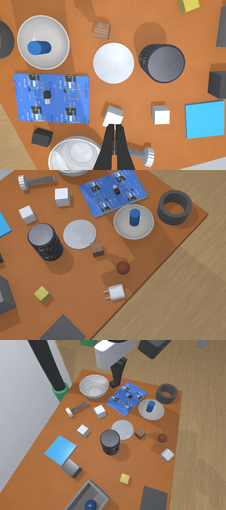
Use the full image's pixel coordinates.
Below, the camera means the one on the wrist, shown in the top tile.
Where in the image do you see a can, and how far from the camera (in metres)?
(162,62), 0.297 metres

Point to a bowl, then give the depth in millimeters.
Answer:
(45, 33), 393 millimeters

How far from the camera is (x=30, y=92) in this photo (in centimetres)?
41.9

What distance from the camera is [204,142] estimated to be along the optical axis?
1.509 feet

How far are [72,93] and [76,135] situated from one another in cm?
13.1

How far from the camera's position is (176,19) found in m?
0.379

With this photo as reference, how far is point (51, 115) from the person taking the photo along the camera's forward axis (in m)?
0.435

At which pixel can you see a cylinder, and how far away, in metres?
[38, 47], 0.348 metres

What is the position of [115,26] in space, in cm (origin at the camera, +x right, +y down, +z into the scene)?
(0.5, -14.2, 38.7)

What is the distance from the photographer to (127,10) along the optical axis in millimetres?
377

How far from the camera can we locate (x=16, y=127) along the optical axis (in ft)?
1.529

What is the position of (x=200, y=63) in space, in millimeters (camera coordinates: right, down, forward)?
(219, -54, 404)

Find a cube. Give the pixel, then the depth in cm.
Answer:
(113, 116), 40.3 cm

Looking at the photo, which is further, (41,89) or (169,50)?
(41,89)

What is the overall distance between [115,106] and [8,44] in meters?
0.309

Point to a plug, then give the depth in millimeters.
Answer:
(47,97), 406 millimeters

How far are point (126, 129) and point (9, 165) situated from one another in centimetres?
145.4

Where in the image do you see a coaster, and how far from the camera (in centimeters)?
(113,63), 40.6 centimeters

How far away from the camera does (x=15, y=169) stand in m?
1.415

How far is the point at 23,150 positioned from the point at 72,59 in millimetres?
1306

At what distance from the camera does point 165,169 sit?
1.596 ft
